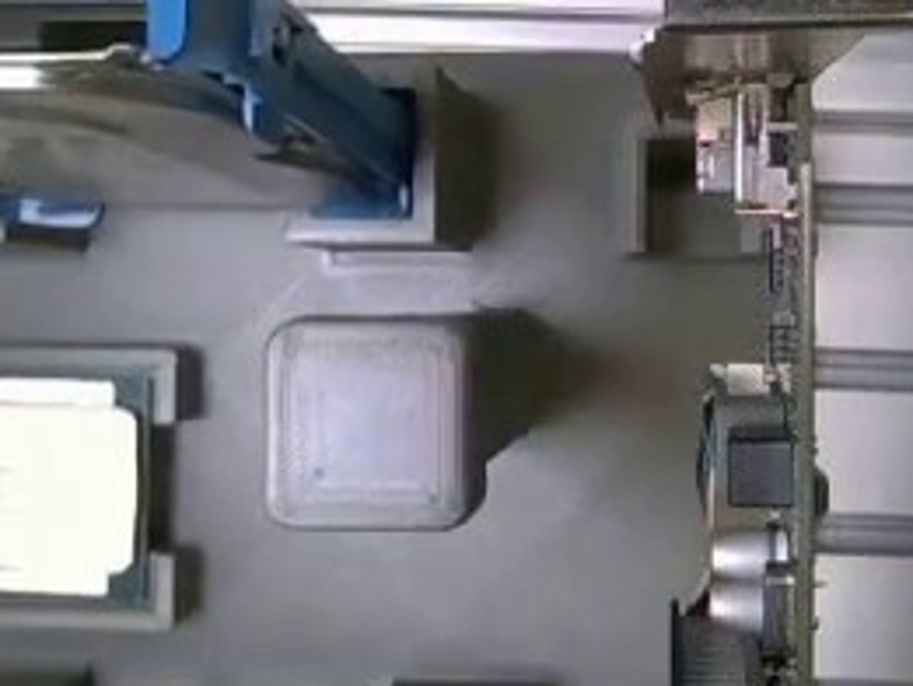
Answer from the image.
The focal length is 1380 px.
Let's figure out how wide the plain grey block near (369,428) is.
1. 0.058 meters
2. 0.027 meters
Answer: 2
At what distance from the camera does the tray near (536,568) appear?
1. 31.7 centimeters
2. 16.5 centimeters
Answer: 1
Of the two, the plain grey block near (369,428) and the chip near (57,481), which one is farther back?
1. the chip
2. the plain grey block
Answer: 1
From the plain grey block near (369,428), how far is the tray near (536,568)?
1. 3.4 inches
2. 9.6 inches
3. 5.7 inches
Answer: 3
